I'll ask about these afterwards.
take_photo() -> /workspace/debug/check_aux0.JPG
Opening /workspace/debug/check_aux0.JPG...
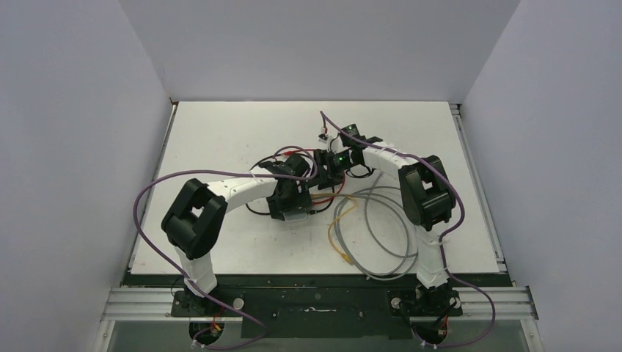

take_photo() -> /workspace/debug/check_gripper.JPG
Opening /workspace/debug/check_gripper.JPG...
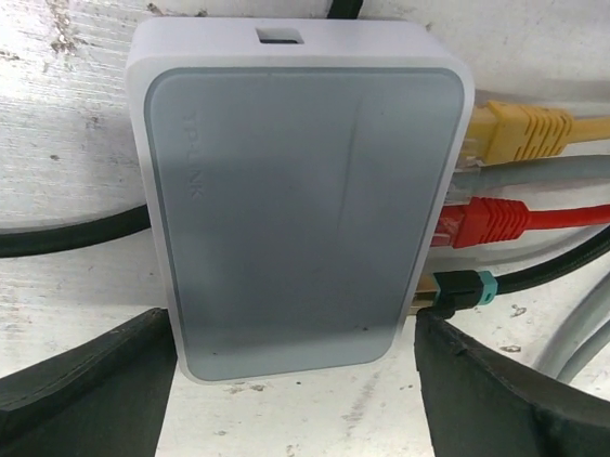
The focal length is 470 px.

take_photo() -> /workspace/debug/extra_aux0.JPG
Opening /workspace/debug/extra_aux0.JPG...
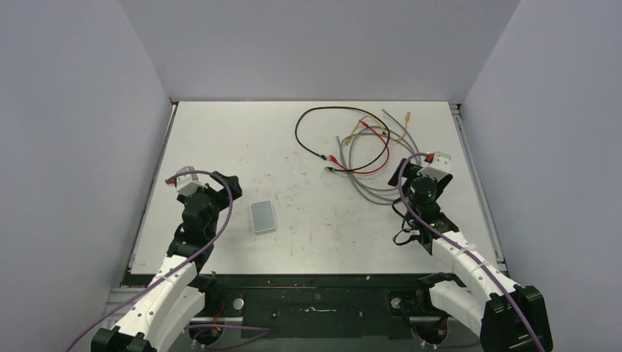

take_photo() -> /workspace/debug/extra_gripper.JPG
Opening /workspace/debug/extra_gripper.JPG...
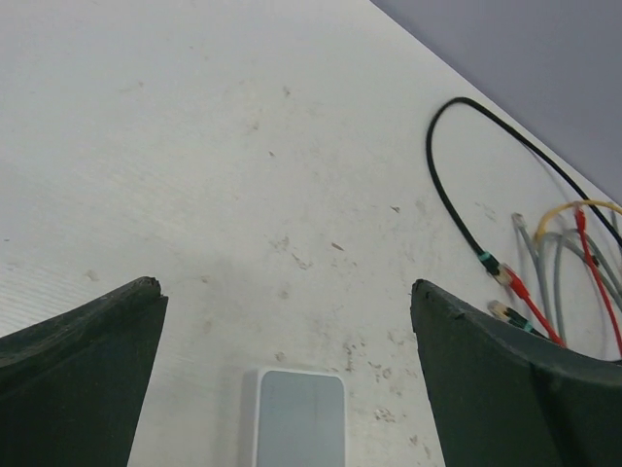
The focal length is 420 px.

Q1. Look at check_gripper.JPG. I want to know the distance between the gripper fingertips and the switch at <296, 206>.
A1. around 5.3 centimetres

